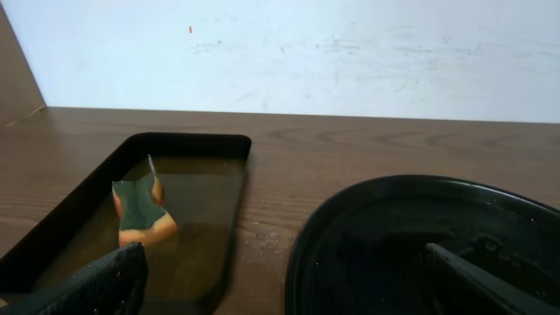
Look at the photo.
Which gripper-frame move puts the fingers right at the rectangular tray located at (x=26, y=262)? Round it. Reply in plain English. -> 23 cm left, 12 cm down and 11 cm forward, relative to the hand.
